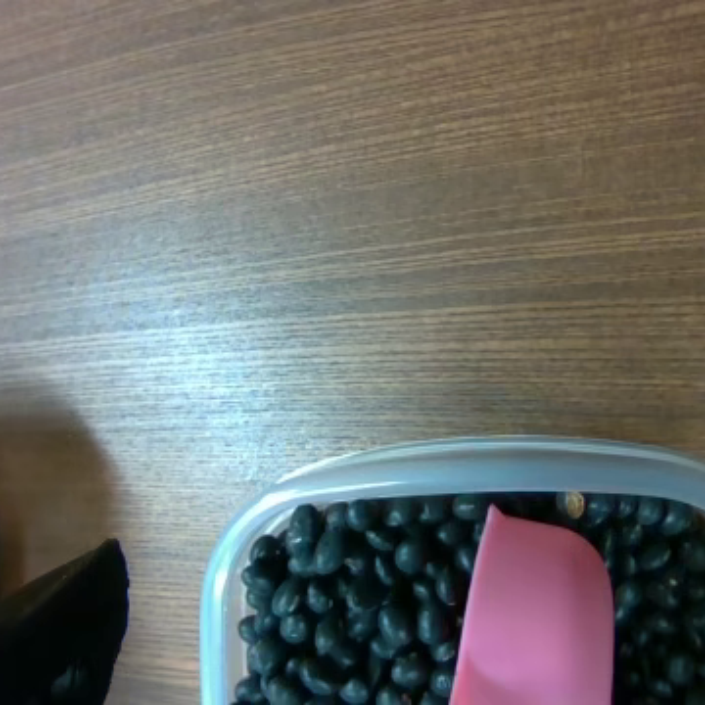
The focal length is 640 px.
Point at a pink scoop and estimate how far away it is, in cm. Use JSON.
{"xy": [535, 637], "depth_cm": 14.1}
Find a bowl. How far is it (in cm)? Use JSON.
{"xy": [523, 463], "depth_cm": 15.4}
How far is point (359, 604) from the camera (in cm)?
16.6
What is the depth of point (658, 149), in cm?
21.8
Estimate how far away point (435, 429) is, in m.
0.237
